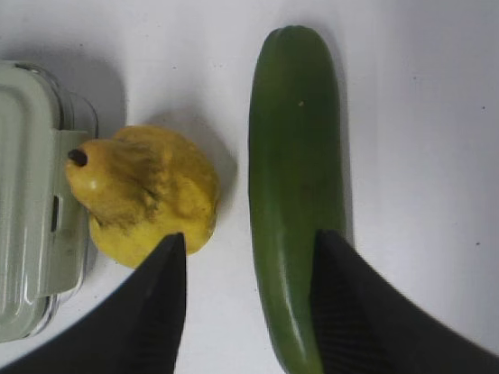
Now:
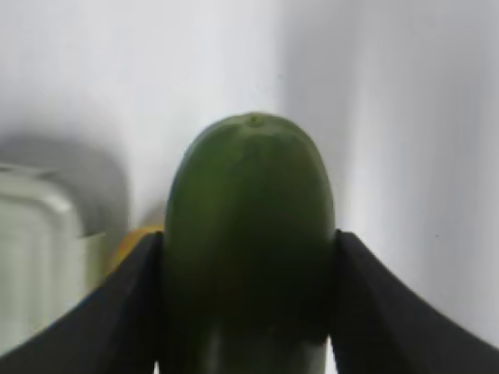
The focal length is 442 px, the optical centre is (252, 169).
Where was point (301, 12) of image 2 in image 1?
out of view
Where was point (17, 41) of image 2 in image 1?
out of view
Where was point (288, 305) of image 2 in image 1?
moved
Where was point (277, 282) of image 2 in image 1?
moved
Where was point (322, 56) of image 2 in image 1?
out of view
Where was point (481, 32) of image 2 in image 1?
out of view
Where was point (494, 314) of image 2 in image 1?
out of view
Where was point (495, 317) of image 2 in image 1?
out of view
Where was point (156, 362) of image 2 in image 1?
on the gripper
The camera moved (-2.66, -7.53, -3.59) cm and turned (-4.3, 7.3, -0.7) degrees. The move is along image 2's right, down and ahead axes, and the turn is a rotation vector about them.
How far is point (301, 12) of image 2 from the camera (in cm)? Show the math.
Same point in image 1: out of view, so can't triangulate
Depth ~ 25.7 cm
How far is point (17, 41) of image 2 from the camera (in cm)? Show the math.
Same point in image 1: out of view, so can't triangulate
Depth ~ 28.2 cm
